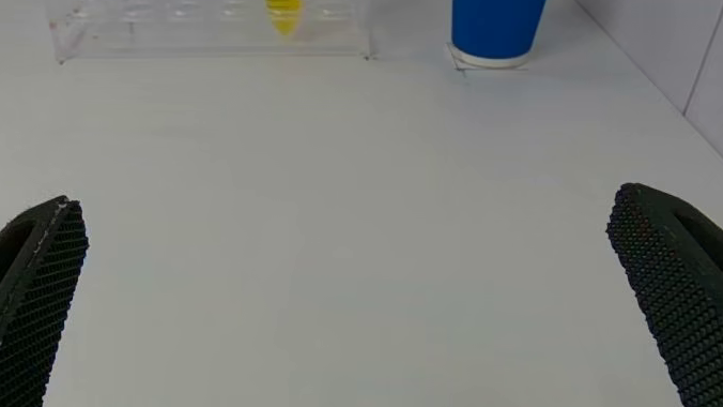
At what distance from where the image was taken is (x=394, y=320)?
0.994ft

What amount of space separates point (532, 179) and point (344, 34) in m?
0.212

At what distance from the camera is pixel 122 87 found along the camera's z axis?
47.6 centimetres

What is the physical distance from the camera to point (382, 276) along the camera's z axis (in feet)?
1.068

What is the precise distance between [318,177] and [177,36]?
21.4cm

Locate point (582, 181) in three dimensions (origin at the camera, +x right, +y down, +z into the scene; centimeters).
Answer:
(12.1, -1.1, 40.2)

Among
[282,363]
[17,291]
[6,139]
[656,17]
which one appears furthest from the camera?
[656,17]

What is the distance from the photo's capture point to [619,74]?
52.0cm

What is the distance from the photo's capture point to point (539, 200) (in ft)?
1.260

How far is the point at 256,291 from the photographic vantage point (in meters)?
0.312

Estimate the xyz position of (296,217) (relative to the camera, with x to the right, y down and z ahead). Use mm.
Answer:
(-34, 8, 360)

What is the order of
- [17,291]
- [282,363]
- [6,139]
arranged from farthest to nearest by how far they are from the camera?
[6,139]
[282,363]
[17,291]

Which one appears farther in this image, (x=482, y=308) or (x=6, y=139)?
(x=6, y=139)

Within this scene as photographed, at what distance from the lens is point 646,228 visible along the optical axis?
4.61 inches

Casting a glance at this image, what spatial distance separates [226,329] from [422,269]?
0.098 meters

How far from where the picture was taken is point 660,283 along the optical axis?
112mm

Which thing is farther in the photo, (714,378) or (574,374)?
(574,374)

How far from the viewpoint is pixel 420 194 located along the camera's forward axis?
1.261ft

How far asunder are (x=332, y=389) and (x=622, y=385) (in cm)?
11.5

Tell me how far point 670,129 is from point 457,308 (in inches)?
8.97

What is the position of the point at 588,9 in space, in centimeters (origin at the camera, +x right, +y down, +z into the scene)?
(19.0, -16.3, 62.0)

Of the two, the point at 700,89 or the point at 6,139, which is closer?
the point at 6,139
